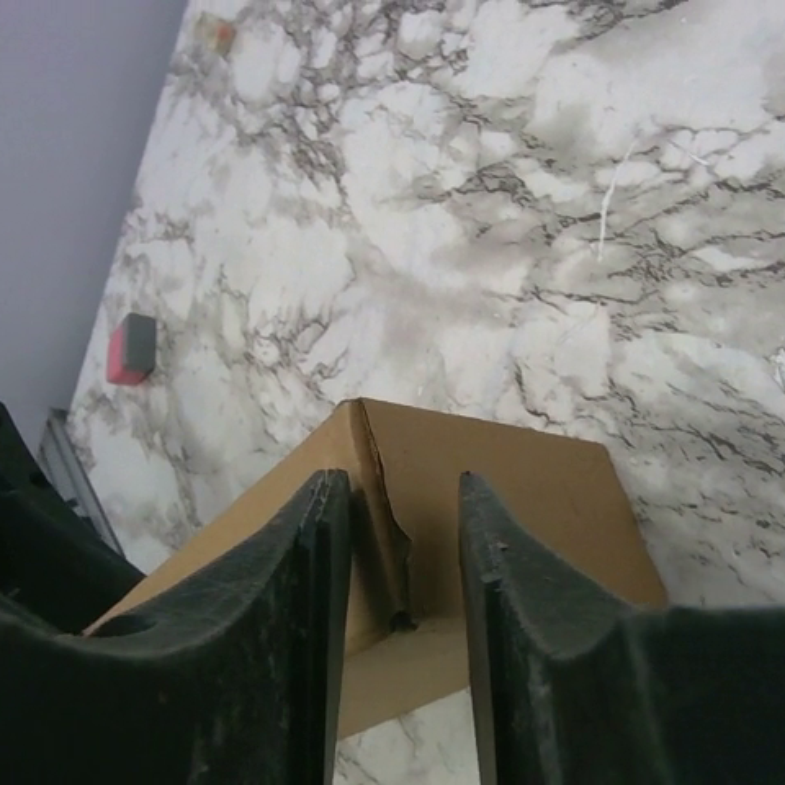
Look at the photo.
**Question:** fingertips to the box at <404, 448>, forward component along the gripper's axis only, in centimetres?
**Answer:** 1.0 cm

